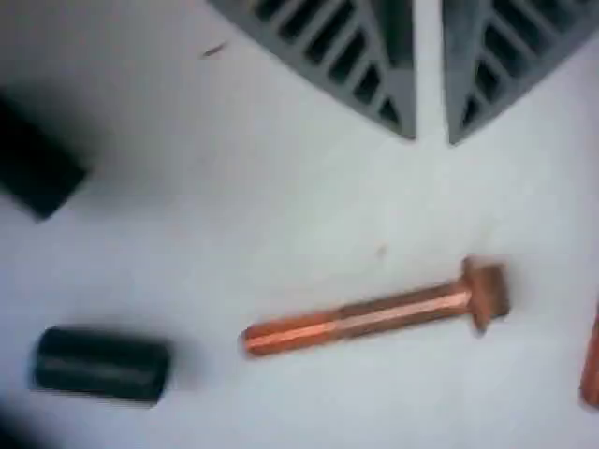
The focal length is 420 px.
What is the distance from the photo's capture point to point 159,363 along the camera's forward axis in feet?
0.666

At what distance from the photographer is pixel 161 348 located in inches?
8.19

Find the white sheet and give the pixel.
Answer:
(234, 214)
